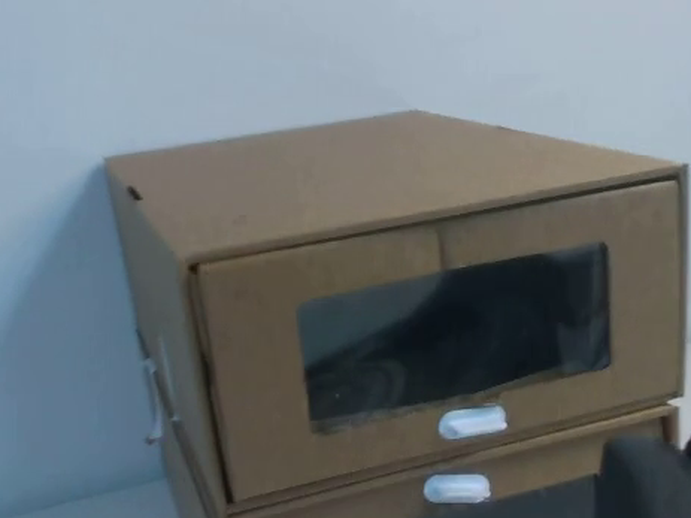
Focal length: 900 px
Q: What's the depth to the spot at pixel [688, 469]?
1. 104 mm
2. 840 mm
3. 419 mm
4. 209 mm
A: 1
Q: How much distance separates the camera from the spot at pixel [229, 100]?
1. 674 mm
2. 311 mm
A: 1
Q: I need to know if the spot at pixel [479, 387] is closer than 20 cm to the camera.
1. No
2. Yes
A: 1
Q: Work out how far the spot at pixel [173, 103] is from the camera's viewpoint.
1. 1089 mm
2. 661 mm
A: 2
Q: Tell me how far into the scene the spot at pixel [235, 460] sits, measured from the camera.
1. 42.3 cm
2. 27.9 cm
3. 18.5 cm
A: 1
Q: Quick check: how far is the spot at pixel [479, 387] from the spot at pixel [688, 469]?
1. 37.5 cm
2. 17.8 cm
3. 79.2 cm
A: 1
